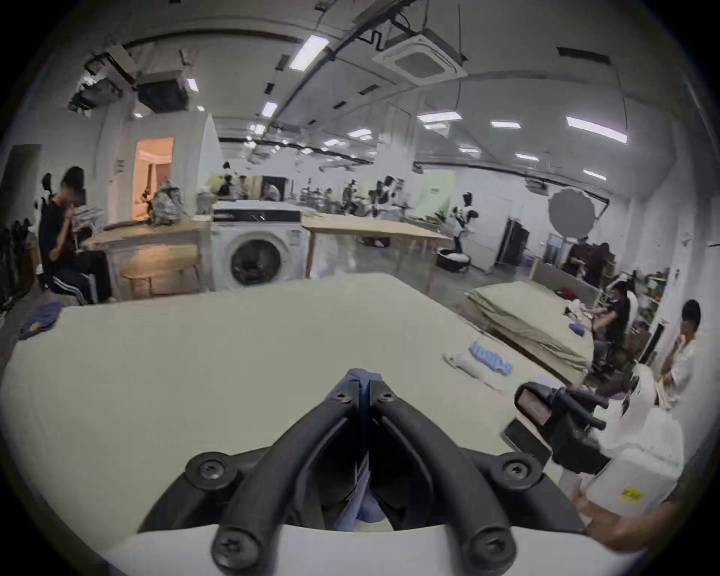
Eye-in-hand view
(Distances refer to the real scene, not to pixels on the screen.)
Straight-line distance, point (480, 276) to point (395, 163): 446.6 cm.
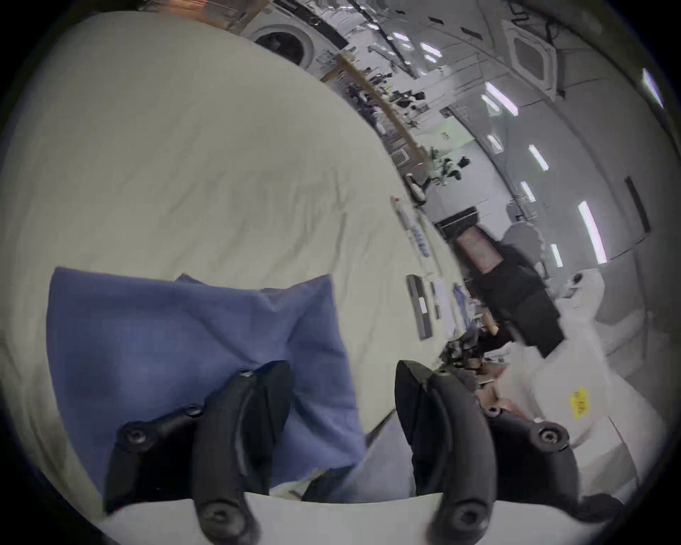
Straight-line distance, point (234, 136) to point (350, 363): 33.8 cm.
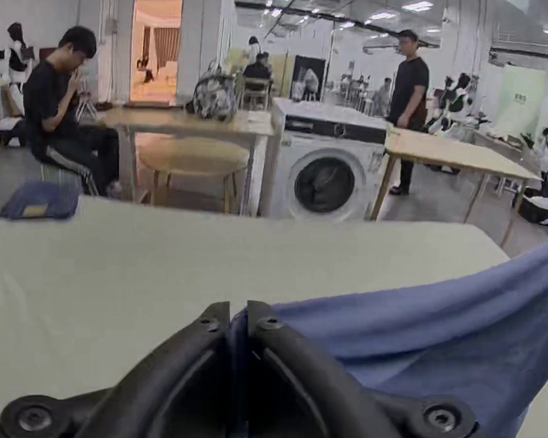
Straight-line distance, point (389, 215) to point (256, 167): 150.9 cm.
